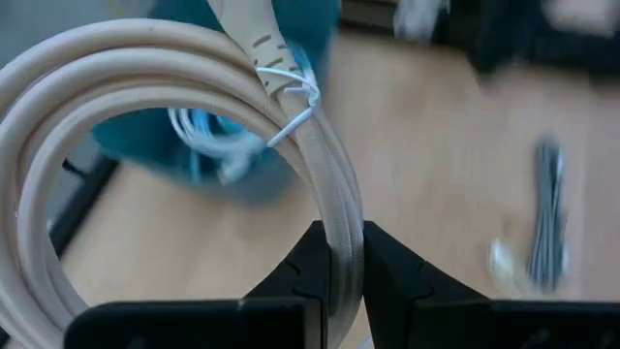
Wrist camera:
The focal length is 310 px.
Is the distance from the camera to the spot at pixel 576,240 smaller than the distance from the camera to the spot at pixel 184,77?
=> no
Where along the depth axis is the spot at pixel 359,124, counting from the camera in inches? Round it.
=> 16 inches
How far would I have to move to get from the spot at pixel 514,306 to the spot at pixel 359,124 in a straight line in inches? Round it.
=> 15 inches
